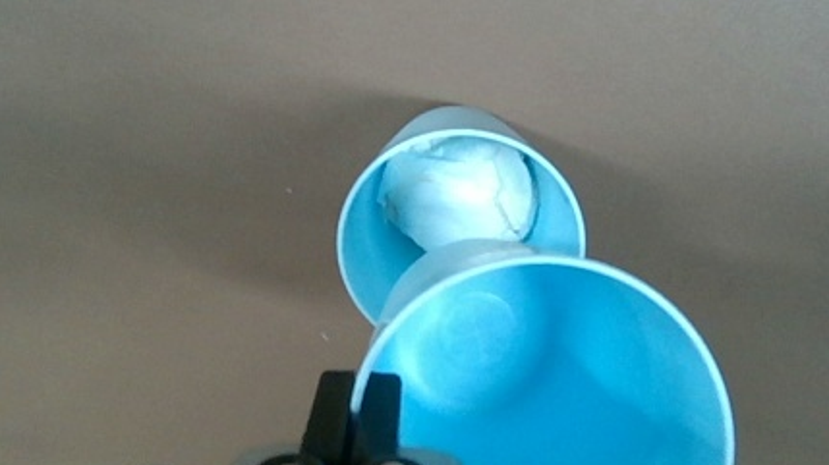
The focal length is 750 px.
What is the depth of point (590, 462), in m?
0.18
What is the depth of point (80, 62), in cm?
30.2
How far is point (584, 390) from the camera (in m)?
0.20
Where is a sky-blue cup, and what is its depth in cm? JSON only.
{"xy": [547, 365], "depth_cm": 21.6}
